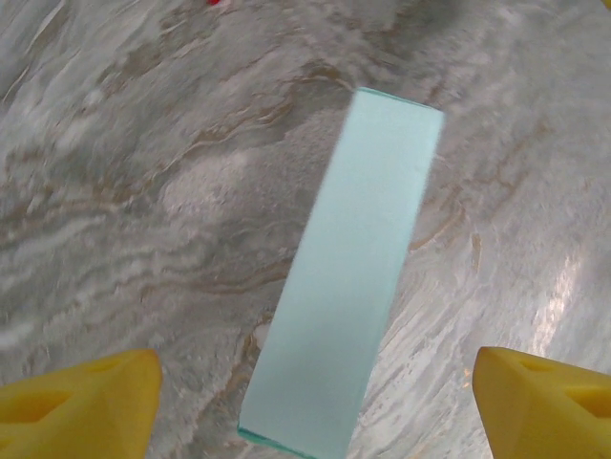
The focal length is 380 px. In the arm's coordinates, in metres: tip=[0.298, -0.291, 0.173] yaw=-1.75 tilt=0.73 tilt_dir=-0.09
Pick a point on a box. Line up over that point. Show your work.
Box: at (344, 277)
Where the gripper would land: (326, 360)
Gap right in the picture ≈ 0.007 m
Gap up in the picture ≈ 0.031 m
Picture right, in the arm's axes = (cos(yaw), sin(yaw)) = (cos(-1.75), sin(-1.75)) = (-0.178, -0.984)
Picture up, in the arm's axes = (-sin(yaw), cos(yaw)) = (0.984, -0.178)
Move = gap right × picture right + gap up × picture up = 0.007 × (-0.178, -0.984) + 0.031 × (0.984, -0.178) = (0.029, -0.012) m
New position = tip + move = (0.298, -0.291) + (0.029, -0.012) = (0.327, -0.303) m
Distance to move = √(0.029² + (-0.012)²) = 0.031 m
Lined up already (within 0.02 m)? 0.031 ≥ 0.02, so no
